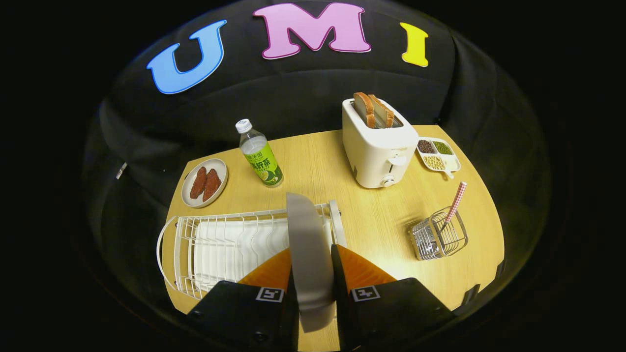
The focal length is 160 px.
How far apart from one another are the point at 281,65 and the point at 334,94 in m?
0.220

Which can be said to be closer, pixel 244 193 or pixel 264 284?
pixel 264 284

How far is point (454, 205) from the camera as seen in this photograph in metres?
0.203

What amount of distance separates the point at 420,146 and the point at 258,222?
0.531 meters

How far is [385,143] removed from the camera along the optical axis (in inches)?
10.11

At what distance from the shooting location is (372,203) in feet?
1.148

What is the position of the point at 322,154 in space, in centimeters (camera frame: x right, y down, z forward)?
(2.8, -7.6, 47.9)

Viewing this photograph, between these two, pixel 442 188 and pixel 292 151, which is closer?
pixel 442 188

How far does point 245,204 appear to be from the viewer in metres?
0.393

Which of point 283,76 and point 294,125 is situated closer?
point 283,76

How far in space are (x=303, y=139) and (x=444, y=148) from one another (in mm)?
507

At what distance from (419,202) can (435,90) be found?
0.680m

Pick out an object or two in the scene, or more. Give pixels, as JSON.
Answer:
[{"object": "checked-handled spoon", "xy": [456, 198]}, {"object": "wire basket", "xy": [438, 237]}, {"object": "white wire dish rack", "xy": [220, 245]}, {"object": "grey round plate", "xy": [309, 255]}]

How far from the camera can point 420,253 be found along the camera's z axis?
0.756 feet

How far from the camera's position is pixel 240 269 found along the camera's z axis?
268mm

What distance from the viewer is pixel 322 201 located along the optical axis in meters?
0.373

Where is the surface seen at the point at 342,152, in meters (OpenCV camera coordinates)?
(0.088, -0.081, 0.474)

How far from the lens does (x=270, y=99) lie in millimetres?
466
